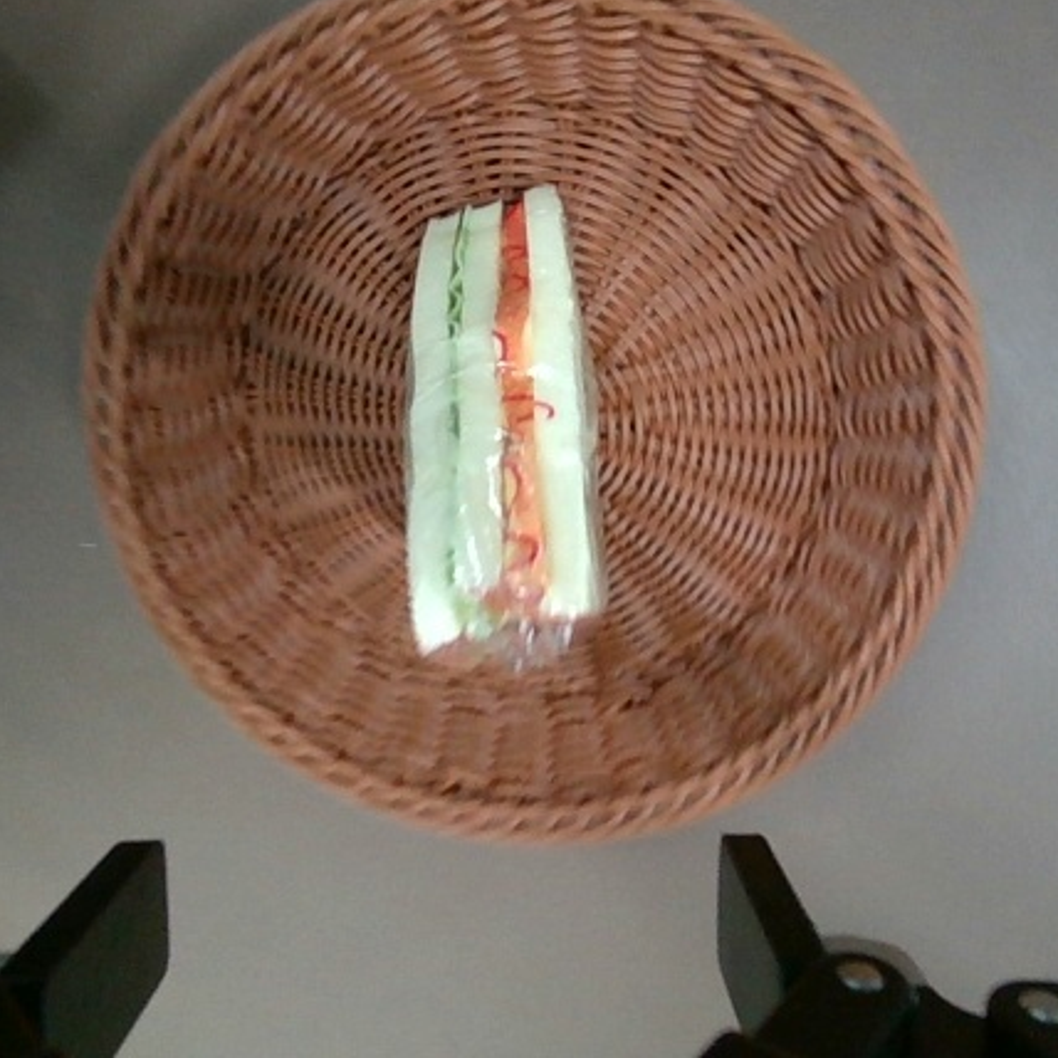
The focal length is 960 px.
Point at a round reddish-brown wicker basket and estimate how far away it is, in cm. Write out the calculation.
Location: (821, 317)
Endpoints: (275, 31), (798, 763)
Size in the image = √((798 − 275)² + (763 − 31)²) = 900 px
Physical size ≈ 28.6 cm
Depth = focal length × physical size / size in the image = 960 × 28.6 / 900 = 30.5 cm
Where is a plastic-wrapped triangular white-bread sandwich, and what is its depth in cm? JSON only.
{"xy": [500, 428], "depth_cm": 26.6}
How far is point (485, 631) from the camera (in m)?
0.25
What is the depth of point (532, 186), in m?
0.33
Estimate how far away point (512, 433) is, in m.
0.27
